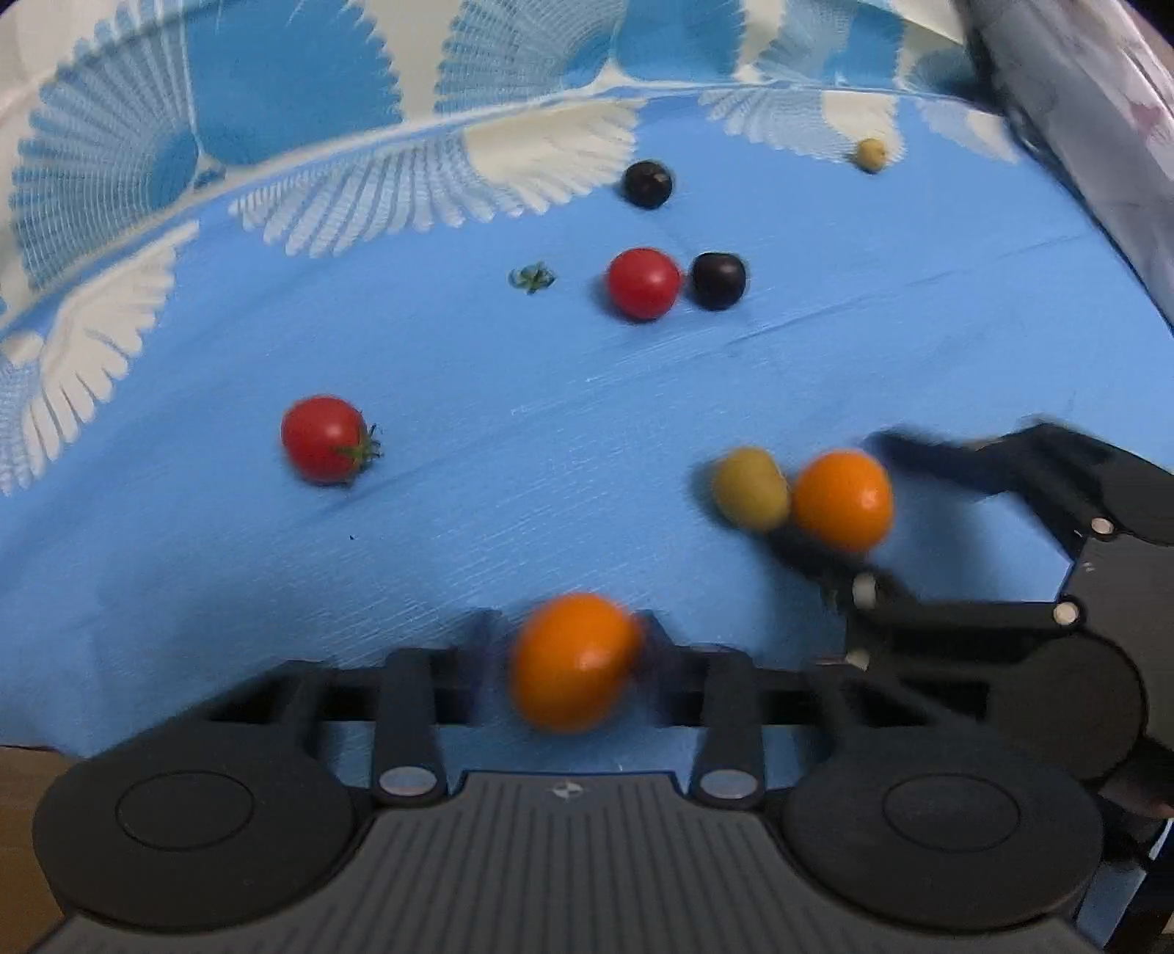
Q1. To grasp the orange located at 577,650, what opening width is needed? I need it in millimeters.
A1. 30 mm

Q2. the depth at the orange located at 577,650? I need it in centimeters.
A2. 12.8 cm

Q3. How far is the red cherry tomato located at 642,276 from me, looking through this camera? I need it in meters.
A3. 0.206 m

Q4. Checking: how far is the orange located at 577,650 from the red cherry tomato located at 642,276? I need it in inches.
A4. 5.9 in

